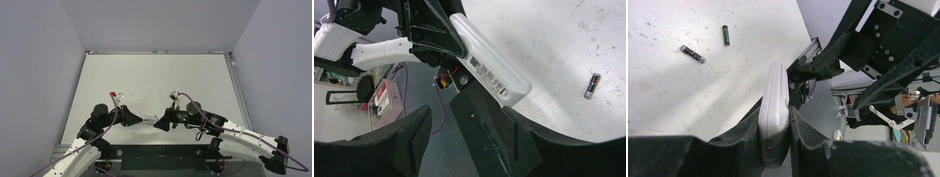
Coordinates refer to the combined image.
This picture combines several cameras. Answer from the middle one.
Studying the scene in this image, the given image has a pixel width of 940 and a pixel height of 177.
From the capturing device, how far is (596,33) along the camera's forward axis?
0.916 ft

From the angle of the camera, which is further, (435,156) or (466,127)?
(435,156)

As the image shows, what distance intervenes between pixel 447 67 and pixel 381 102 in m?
0.47

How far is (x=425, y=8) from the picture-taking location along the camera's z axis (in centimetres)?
19.5

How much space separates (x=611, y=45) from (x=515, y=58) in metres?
0.17

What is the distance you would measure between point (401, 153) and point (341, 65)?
1.545ft

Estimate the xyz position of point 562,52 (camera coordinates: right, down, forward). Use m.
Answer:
(0.182, -0.069, 0.309)

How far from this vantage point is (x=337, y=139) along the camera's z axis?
203.7 centimetres

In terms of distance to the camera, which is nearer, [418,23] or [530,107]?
[418,23]

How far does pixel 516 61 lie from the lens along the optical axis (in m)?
0.37

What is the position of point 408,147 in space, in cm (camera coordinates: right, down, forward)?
(-3.5, 3.4, 9.1)

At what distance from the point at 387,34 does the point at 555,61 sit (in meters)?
0.61

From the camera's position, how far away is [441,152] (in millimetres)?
467

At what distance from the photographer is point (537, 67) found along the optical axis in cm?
33.5

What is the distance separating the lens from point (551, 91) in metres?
0.31

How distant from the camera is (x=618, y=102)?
0.24m

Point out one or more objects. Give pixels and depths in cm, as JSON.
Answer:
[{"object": "remote", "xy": [491, 72], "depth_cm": 18.0}]

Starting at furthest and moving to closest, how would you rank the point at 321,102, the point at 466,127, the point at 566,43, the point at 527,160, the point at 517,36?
the point at 321,102 → the point at 466,127 → the point at 517,36 → the point at 566,43 → the point at 527,160
